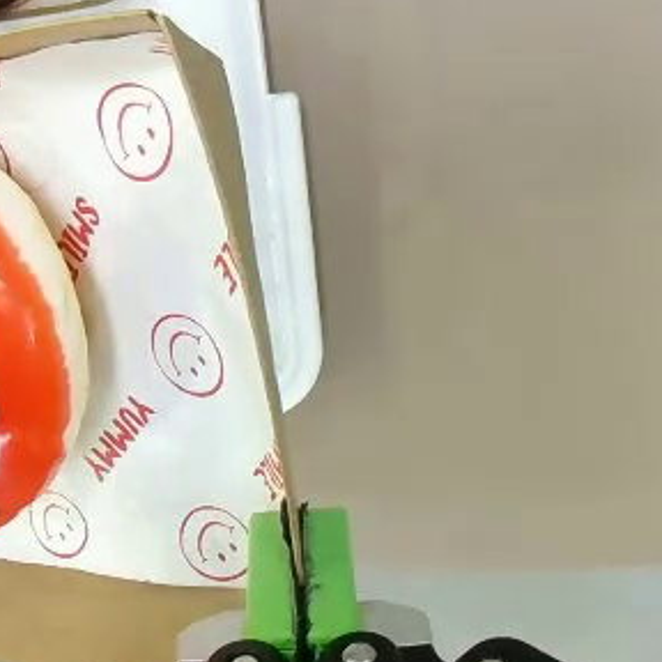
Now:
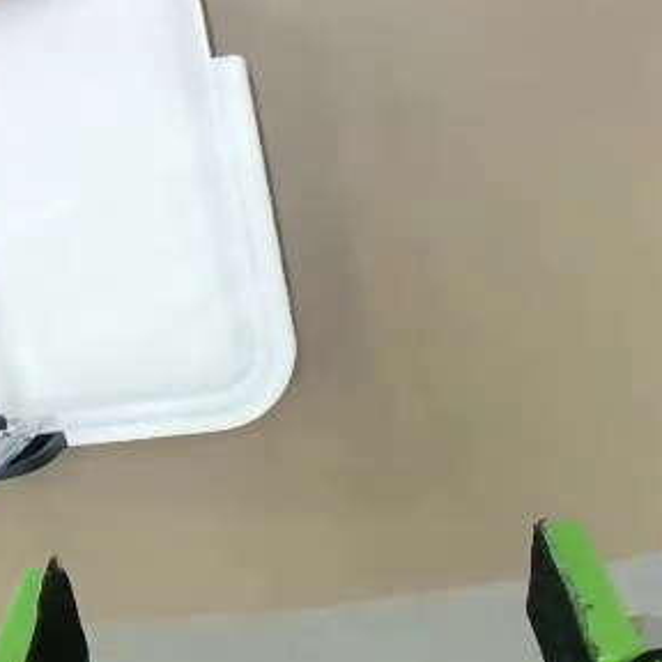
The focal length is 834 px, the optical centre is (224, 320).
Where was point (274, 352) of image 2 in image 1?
[304, 356]
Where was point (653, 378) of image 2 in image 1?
[645, 415]
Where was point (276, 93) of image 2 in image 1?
[326, 125]
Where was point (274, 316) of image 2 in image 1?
[305, 327]
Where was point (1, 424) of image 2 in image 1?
hidden
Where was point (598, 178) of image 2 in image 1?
[616, 232]
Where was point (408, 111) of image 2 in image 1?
[445, 154]
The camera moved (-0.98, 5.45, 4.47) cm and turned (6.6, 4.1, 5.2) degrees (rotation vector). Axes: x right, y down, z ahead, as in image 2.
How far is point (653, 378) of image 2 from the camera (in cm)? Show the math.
Same point in image 1: (645, 415)
Lens distortion: too large to triangulate
Depth by eye ~ 40.5 cm
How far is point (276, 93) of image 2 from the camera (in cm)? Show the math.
Same point in image 1: (326, 125)
Lens distortion: small
With the camera's turn undone = (326, 125) rotated by (-6.6, -4.1, -5.2) degrees = (251, 219)
Shift in y = 219 - 93 = 126 px
Pixels from centre = 219 - 320 = -101 px
Depth = (focal length * move down - pixels from centre * move ahead) / shift = (834 * 5.45 - (-101) * 4.47) / 126 = (4545.3 - (-451.47)) / 126 = 4996.77 / 126 = 39.7 cm
